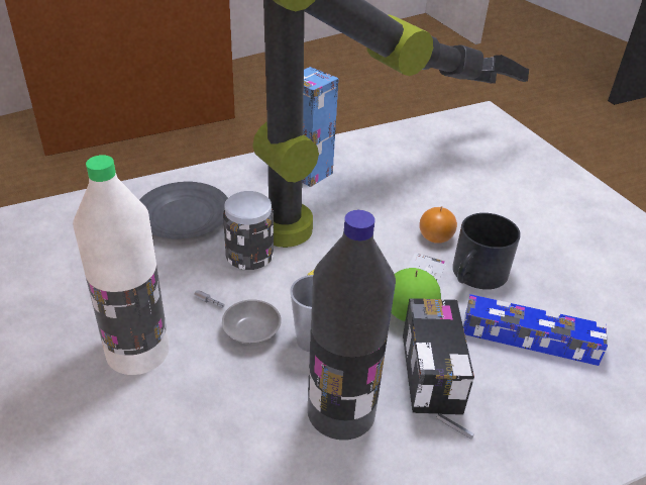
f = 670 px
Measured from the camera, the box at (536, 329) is 935 millimetres away.
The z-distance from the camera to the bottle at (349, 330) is 706 millimetres.
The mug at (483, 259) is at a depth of 1017 millimetres.
